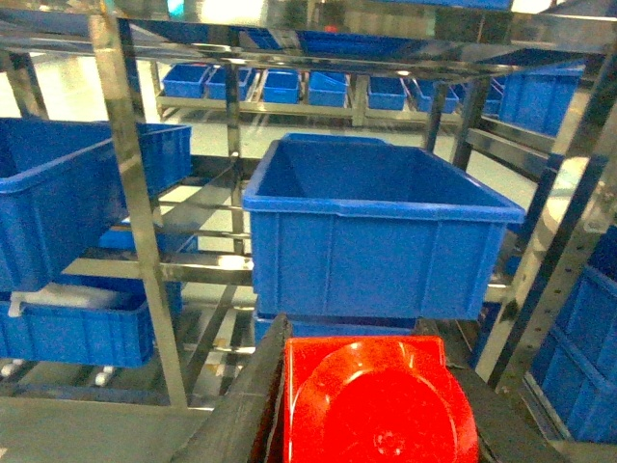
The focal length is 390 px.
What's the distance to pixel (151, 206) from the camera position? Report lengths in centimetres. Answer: Approximately 62.2 centimetres.
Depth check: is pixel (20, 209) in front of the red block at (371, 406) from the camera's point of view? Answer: no
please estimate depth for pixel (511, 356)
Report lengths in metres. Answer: It's about 0.788 metres away.
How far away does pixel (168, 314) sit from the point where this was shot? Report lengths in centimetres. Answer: That's 72.8 centimetres.
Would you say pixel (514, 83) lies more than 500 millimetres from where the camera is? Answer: yes
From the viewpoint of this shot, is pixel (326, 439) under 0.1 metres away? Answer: yes
